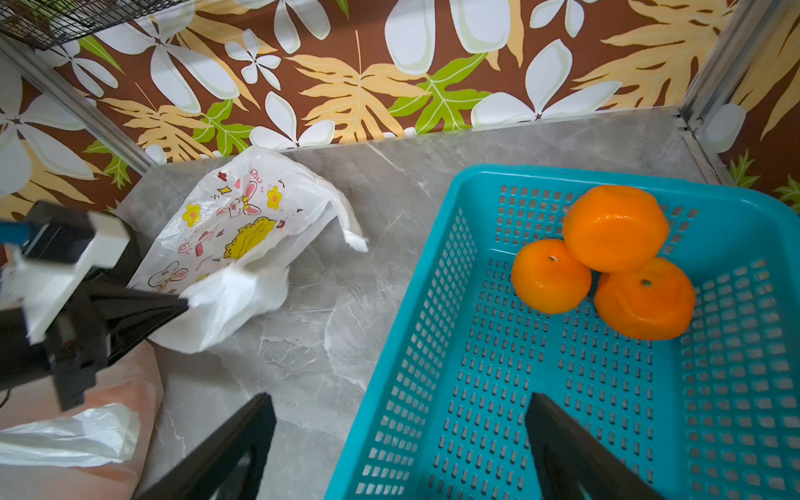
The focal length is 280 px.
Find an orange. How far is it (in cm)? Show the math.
Position in the image: (615, 221)
Edge pixels: (616, 186), (616, 271)
Size in the image = 271 − 186 = 85 px
Physical size ≈ 7.0 cm
Depth = focal length × physical size / size in the image = 280 × 7.0 / 85 = 23.1 cm
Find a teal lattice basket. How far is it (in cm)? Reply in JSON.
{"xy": [687, 405], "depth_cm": 23.6}
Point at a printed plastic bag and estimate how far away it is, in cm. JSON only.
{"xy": [259, 207], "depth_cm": 52.0}
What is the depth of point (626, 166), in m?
0.389
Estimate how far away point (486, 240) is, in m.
0.360
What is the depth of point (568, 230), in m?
0.263
